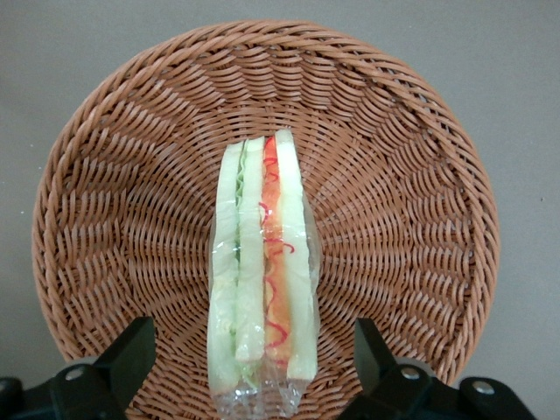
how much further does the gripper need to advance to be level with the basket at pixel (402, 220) Estimated 9cm.
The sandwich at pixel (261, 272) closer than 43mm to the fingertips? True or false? true
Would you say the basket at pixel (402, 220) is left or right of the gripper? Right, judging by the image.
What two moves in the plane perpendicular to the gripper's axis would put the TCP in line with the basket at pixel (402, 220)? Move the gripper 10cm to the right and 3cm up.
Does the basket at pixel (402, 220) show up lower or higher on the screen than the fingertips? In the shot, the basket at pixel (402, 220) appears higher than the fingertips.
